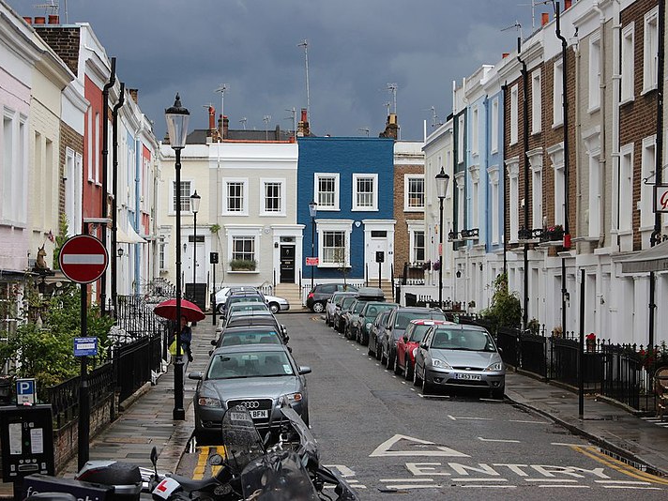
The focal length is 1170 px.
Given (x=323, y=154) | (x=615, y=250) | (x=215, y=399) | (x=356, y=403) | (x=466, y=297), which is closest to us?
(x=215, y=399)

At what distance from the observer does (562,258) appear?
35.1 meters

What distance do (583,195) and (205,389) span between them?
56.4 feet

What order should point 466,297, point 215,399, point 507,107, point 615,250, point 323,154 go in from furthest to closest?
point 323,154
point 466,297
point 507,107
point 615,250
point 215,399

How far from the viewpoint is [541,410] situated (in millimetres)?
23787

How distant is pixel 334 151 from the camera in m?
71.3

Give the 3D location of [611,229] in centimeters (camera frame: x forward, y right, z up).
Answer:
(3044, 720, 55)

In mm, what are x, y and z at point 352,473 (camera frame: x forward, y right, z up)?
(15578, 243, -2961)

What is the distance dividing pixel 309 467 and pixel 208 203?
199 feet

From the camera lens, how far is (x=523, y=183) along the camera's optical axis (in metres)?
41.2

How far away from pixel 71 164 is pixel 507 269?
19.2 m

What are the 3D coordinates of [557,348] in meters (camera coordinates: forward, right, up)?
(28.42, 5.43, -2.38)

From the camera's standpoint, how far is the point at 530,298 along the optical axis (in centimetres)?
3955

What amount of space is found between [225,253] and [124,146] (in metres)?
26.5

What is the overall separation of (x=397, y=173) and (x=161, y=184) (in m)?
14.3

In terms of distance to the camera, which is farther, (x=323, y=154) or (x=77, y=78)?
(x=323, y=154)

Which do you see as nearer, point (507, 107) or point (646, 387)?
point (646, 387)

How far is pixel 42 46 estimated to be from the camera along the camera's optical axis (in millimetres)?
23514

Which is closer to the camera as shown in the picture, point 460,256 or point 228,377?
point 228,377

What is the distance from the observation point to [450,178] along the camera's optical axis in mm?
56330

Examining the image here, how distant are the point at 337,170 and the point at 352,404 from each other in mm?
47475

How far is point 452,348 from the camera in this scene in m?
27.3

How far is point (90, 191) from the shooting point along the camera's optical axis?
33.1 meters
